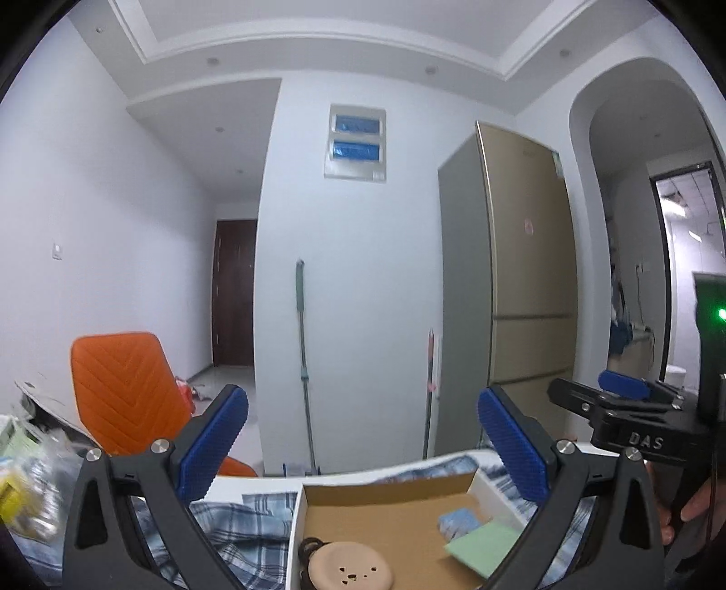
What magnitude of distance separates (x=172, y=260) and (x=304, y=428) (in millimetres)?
2344

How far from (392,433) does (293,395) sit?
0.564 m

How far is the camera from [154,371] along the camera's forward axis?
0.654 meters

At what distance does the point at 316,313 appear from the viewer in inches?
51.93

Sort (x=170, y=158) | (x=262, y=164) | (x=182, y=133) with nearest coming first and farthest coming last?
1. (x=182, y=133)
2. (x=170, y=158)
3. (x=262, y=164)

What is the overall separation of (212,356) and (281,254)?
10.309ft

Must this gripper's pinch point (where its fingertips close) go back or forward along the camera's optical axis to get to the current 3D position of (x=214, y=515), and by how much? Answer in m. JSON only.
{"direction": "forward", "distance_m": 0.059}

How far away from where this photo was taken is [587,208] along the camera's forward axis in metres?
1.115

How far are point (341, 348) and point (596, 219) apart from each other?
1624 mm

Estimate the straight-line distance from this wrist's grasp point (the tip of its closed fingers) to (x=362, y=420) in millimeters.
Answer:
1349

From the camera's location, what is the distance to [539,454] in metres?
0.065

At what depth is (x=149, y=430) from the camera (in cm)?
57.6

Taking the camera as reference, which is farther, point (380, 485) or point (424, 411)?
point (424, 411)

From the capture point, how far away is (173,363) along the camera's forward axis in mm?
2447

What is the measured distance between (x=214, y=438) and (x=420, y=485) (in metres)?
0.320

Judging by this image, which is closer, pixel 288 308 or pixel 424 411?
pixel 288 308

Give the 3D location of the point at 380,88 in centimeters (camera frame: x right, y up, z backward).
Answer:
(11.0, 136.6, -135.4)

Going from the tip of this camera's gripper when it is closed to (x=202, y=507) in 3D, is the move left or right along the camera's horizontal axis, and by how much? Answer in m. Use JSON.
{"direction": "left", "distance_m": 0.162}

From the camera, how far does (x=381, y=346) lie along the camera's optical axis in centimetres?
137.3

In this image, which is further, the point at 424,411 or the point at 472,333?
the point at 424,411

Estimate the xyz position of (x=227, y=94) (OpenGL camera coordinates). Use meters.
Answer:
(-0.958, 1.498, -1.373)

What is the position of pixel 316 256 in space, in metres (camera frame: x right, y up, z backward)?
(-0.221, 0.239, -1.318)

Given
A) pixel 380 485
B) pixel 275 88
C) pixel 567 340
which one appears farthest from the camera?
pixel 275 88

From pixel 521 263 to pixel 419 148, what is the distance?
36.03 inches

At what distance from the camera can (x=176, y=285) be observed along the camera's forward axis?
2573 millimetres

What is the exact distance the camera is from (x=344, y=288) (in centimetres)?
134.1

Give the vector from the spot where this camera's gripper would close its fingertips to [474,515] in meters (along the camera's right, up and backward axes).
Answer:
(0.131, -0.209, -0.107)
